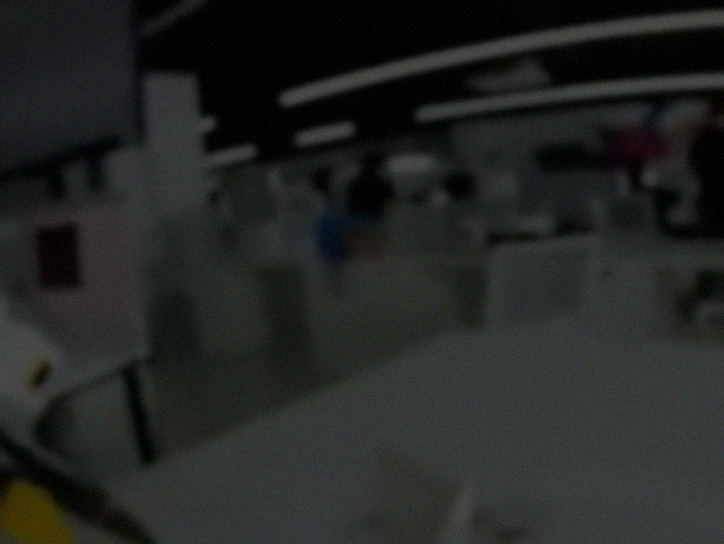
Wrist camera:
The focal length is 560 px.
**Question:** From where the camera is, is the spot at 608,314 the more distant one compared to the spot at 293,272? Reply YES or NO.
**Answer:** NO.

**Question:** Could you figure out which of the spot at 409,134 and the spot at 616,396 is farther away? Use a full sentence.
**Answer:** Seen from the camera, of the spot at 409,134 and the spot at 616,396 the further one is the spot at 409,134.

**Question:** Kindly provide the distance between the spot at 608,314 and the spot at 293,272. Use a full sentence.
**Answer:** The segment joining the spot at 608,314 and the spot at 293,272 has a length of 6.7 feet.

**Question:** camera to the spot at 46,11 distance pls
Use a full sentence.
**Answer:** Measured from the camera, the spot at 46,11 is 2.3 feet away.

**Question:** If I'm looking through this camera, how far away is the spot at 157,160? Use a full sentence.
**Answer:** Relative to the camera, the spot at 157,160 sits at a depth of 14.2 feet.

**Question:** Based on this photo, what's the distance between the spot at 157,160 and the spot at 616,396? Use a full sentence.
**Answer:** The spot at 616,396 lies at a distance from the spot at 157,160 of about 13.9 feet.

